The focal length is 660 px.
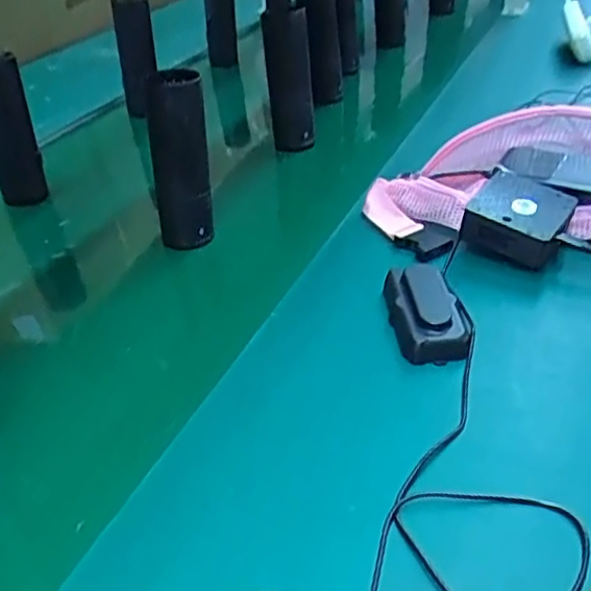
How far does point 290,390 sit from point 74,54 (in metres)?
1.04

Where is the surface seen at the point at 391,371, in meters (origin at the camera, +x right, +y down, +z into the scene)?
(0.071, 0.057, 0.488)

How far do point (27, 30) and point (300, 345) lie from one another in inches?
41.99

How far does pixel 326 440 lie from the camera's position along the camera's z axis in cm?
45.7

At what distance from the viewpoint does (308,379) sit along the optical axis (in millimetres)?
486

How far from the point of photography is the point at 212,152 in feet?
4.22

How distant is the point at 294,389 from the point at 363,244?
0.19 m

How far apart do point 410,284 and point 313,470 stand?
170 millimetres

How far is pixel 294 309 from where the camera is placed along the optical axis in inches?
21.20

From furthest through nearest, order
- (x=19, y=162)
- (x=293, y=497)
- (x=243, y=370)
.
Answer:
(x=19, y=162), (x=243, y=370), (x=293, y=497)

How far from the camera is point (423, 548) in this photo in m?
0.36

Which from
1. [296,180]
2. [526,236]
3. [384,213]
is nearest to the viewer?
[526,236]

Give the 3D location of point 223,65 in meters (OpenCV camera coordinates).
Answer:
(-0.130, -0.414, 1.195)

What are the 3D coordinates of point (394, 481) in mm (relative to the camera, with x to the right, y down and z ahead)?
(67, 126, 443)

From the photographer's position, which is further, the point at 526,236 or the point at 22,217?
the point at 22,217

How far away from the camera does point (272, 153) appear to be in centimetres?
83.1

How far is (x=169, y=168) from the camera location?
63.1cm

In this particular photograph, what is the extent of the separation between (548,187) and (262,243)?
38.6cm

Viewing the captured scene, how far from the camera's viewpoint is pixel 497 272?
57.9 centimetres

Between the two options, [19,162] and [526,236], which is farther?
[19,162]

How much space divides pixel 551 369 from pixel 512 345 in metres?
0.03

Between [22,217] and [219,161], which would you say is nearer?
[22,217]

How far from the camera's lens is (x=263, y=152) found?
32.38 inches
